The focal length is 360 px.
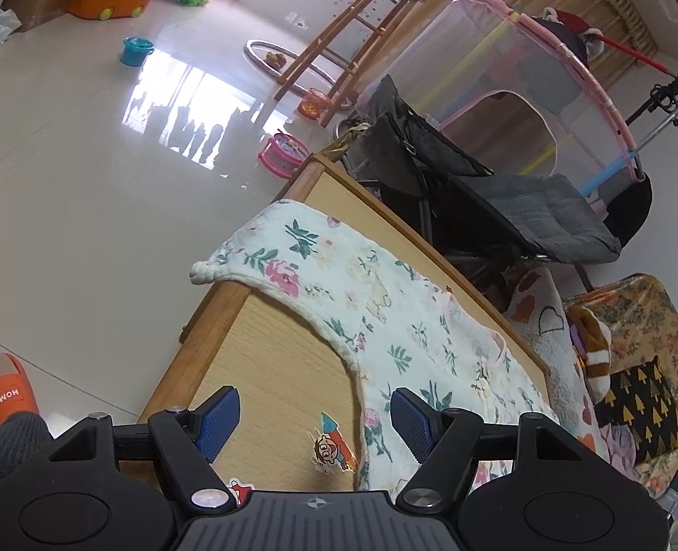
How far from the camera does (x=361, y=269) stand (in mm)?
304

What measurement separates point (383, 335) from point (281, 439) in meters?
0.120

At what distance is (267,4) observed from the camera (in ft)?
9.823

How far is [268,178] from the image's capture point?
1202 mm

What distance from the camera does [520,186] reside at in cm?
115.7

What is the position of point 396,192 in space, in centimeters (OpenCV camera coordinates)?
(13.7, -19.9, 83.8)

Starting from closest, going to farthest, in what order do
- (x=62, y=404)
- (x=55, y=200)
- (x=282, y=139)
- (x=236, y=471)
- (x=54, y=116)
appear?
(x=236, y=471)
(x=62, y=404)
(x=55, y=200)
(x=54, y=116)
(x=282, y=139)

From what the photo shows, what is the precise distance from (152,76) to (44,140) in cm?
66.7

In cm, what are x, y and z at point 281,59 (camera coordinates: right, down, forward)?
(-33.9, -139.0, 198.0)

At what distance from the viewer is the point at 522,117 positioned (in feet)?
3.861

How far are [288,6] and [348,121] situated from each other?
240.2 cm

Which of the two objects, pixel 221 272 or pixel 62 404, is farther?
pixel 62 404

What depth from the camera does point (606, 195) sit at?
128.0 cm

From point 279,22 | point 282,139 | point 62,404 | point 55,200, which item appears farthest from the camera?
point 279,22

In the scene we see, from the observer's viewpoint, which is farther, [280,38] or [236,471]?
[280,38]

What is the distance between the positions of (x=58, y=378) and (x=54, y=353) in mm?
47

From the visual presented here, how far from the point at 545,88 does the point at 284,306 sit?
1397mm

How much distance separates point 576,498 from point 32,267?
79.7 centimetres

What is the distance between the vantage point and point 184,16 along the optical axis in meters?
1.822

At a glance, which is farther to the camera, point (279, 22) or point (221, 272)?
point (279, 22)

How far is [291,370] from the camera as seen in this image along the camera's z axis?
0.682 feet

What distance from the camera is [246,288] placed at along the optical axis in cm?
22.0

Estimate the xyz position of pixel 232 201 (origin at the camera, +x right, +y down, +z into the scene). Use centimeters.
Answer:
(-31.0, -22.2, 101.0)
